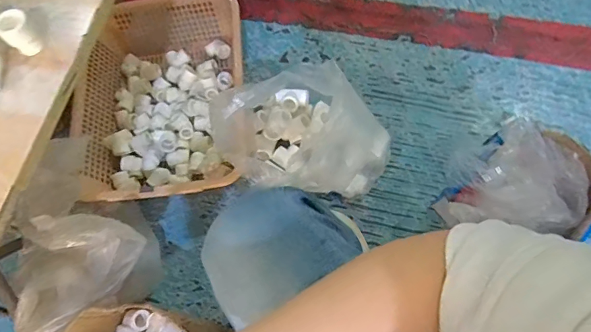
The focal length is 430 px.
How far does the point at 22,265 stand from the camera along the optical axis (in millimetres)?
735

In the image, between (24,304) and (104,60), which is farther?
(104,60)

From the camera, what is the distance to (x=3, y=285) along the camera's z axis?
67.5 cm

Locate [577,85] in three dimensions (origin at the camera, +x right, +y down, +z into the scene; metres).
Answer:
(0.592, -0.169, 0.909)

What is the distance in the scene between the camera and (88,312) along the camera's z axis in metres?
0.671

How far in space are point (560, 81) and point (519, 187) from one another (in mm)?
379

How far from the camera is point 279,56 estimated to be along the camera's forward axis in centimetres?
100.2

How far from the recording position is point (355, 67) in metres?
0.966

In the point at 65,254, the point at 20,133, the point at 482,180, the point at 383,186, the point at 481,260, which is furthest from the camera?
the point at 383,186

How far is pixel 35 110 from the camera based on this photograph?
44.5 cm

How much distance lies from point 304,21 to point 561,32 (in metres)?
0.580

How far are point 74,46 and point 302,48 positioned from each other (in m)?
0.606

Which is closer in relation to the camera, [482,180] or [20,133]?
[20,133]

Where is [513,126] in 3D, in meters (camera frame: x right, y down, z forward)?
(0.355, -0.065, 0.707)

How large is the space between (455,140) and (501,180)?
25.1 cm

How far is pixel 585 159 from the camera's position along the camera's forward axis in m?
0.741

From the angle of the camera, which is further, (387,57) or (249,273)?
(387,57)

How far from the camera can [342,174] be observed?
840 millimetres

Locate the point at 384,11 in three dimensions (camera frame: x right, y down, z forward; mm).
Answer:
(208, -363, 1016)

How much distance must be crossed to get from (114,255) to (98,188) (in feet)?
0.695

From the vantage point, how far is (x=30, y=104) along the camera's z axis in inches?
17.63

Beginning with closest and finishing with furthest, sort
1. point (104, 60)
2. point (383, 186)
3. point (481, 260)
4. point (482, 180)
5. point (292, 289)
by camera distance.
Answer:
point (481, 260) < point (292, 289) < point (482, 180) < point (383, 186) < point (104, 60)

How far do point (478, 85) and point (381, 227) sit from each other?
374mm
